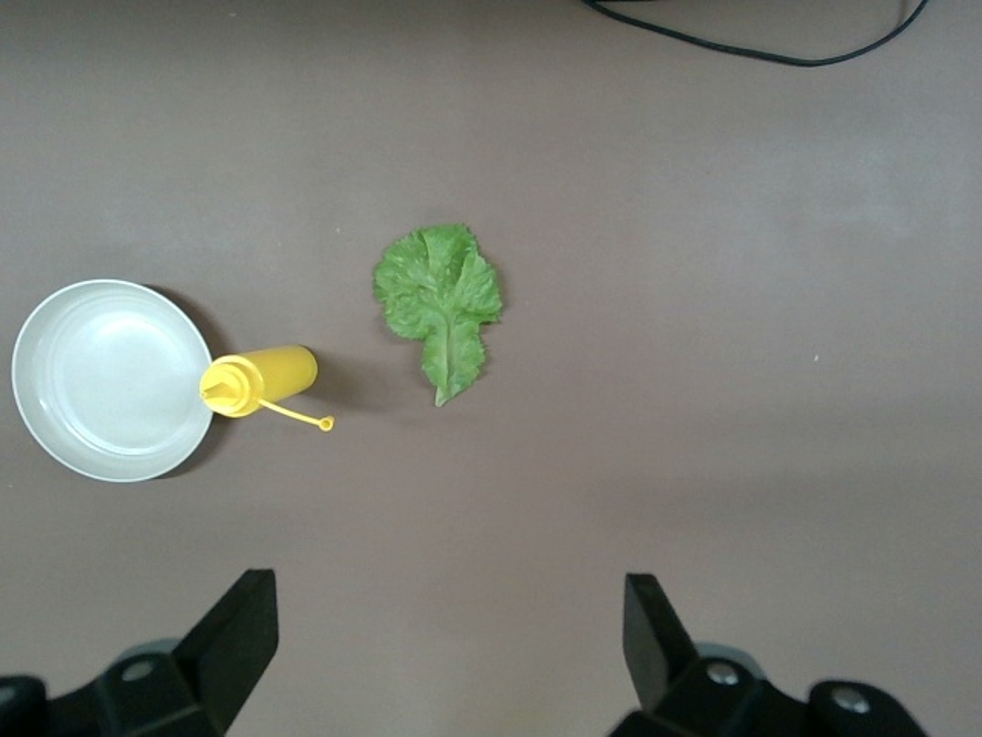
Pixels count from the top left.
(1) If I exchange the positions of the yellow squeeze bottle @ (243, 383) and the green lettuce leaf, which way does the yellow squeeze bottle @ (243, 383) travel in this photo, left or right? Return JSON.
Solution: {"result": "right"}
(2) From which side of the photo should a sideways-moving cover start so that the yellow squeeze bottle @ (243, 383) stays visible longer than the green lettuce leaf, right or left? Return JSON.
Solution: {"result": "right"}
